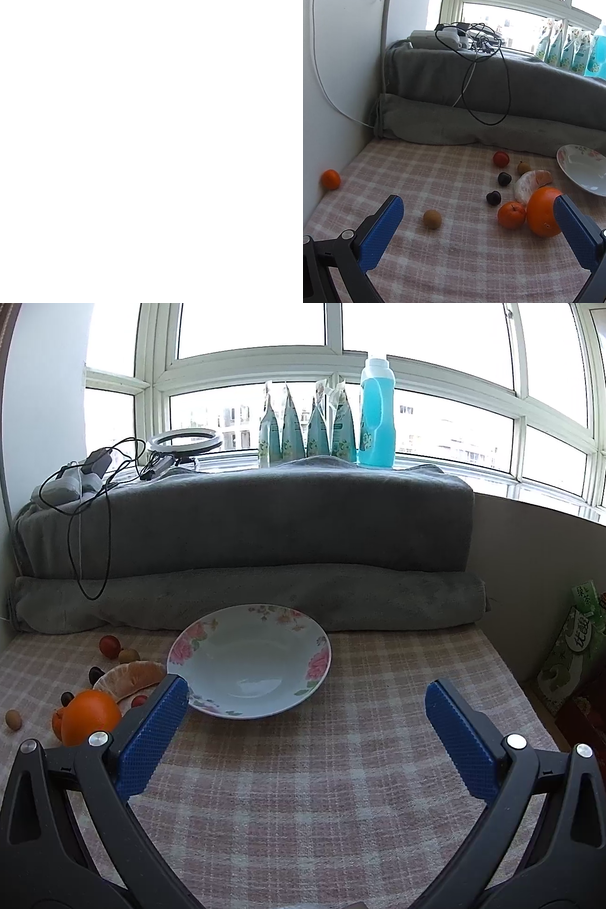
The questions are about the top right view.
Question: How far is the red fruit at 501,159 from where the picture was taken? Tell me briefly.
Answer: Roughly 34.2 cm.

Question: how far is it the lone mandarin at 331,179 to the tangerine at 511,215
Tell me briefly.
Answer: Roughly 30.2 cm.

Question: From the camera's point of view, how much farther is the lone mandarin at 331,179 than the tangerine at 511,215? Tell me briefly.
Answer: Roughly 3.9 cm farther from the camera.

